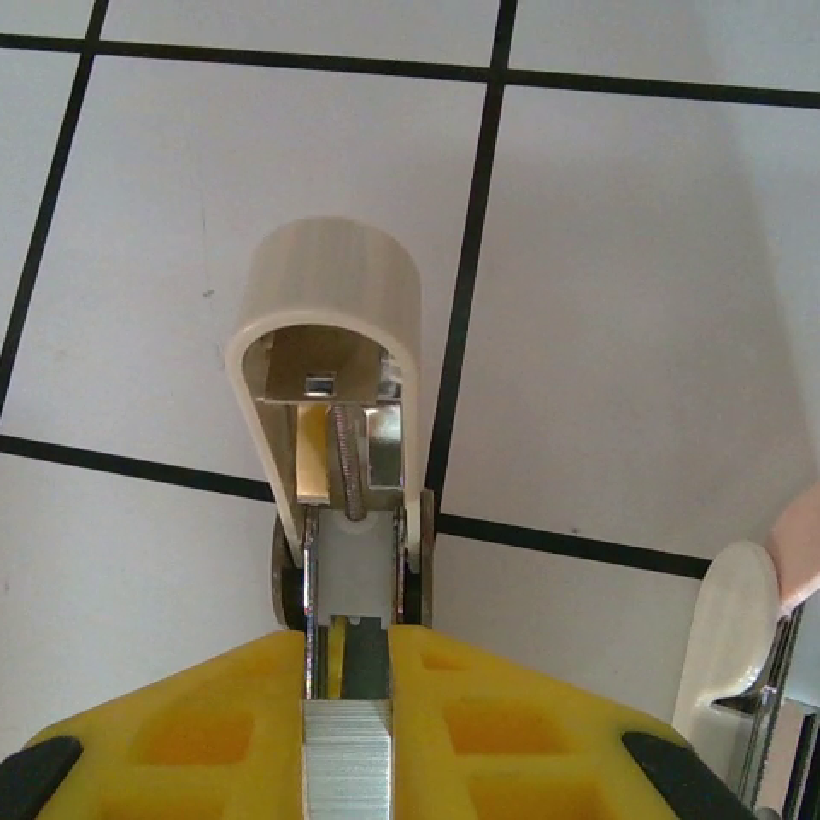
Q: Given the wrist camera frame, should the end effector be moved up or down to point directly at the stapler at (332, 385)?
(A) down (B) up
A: (B) up
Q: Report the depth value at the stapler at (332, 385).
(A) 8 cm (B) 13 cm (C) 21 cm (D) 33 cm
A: (A) 8 cm
